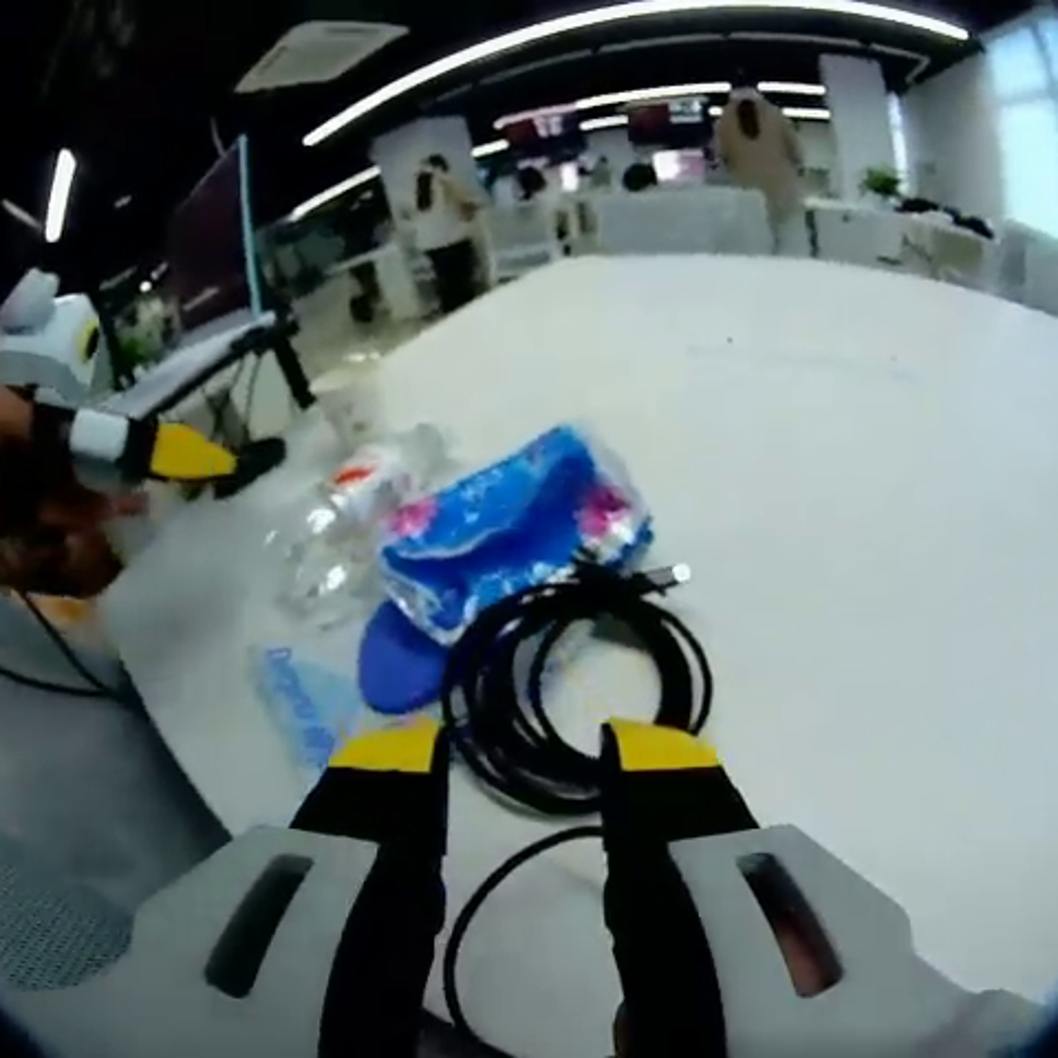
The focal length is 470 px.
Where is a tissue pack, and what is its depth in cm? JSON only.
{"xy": [499, 525], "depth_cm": 23.9}
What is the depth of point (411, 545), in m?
0.250
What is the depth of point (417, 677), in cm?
21.2
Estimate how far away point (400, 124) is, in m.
3.058
